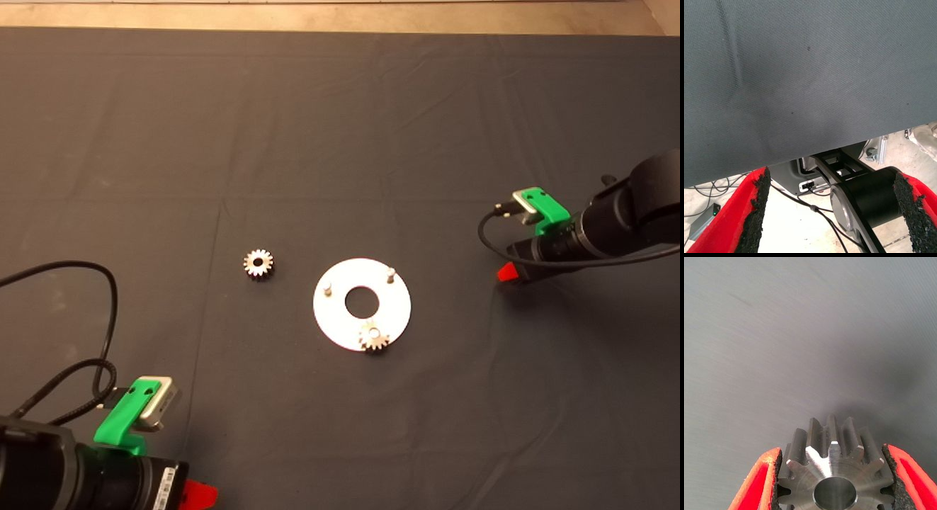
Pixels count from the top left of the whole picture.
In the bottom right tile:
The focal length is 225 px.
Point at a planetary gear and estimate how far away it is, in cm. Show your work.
Position in the image: (835, 485)
Endpoints: (778, 476), (891, 474)
Span in the image = sqrt((891 - 778)**2 + (476 - 474)**2) = 113 px
True span ~ 3.9 cm
Depth = focal length * true span / span in the image = 225 * 3.9 / 113 = 7.8 cm
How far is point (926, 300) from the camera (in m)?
0.112
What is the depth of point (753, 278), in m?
0.113
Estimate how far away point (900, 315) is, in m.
0.115
